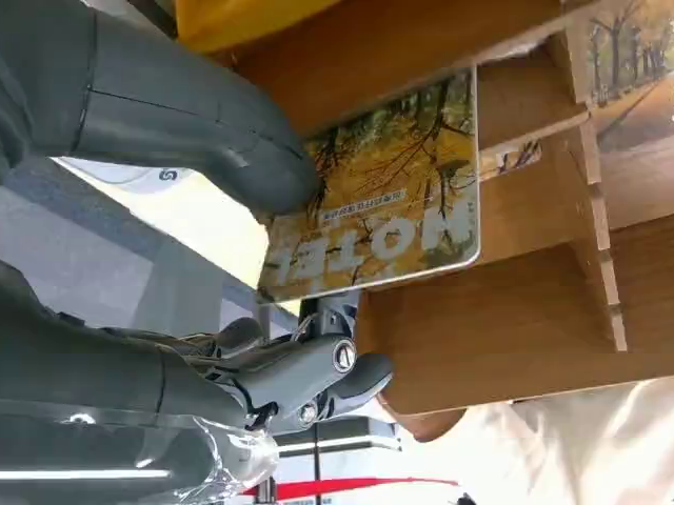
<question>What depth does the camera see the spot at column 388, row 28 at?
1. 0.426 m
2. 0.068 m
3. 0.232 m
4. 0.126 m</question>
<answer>4</answer>
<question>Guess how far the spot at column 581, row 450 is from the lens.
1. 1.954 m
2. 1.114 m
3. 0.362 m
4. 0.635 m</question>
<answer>4</answer>
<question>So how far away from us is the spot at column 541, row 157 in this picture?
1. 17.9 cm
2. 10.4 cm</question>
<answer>1</answer>
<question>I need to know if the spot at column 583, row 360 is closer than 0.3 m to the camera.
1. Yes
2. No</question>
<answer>1</answer>
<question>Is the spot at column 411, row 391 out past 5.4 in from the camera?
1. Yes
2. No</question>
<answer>1</answer>
